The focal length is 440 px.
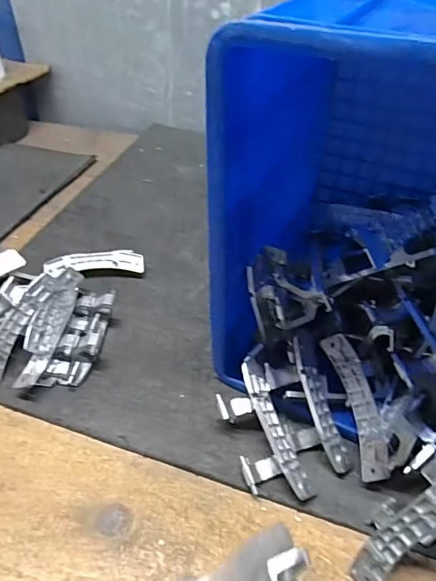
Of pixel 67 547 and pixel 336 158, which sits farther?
pixel 336 158

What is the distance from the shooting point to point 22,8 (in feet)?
3.422

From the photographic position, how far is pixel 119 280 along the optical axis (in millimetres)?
709

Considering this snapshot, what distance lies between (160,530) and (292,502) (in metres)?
0.135

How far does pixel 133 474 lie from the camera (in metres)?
0.477

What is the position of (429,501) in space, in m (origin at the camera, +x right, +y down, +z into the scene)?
(0.175, 0.174, 0.365)

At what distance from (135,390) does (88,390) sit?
2.36 inches

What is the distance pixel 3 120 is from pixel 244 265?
822 mm

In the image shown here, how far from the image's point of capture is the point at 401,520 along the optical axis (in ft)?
1.244

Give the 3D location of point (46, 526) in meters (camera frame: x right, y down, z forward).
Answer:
(-0.171, 0.236, 0.443)

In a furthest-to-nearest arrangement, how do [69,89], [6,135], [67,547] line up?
1. [69,89]
2. [6,135]
3. [67,547]

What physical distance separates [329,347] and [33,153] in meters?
0.840

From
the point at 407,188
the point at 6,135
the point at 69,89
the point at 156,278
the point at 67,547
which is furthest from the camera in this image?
the point at 69,89

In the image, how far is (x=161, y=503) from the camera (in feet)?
1.498

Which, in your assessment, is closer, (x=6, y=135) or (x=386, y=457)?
(x=386, y=457)

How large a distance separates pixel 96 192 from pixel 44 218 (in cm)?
12.3

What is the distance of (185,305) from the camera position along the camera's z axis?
674mm

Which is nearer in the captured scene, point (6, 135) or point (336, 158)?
point (336, 158)

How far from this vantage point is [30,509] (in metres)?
0.456

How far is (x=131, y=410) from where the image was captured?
53.8 centimetres

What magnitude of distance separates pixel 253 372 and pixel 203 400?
0.270 feet

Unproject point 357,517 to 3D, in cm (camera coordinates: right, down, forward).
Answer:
(13.8, 22.5, 43.9)

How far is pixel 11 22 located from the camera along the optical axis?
1096mm
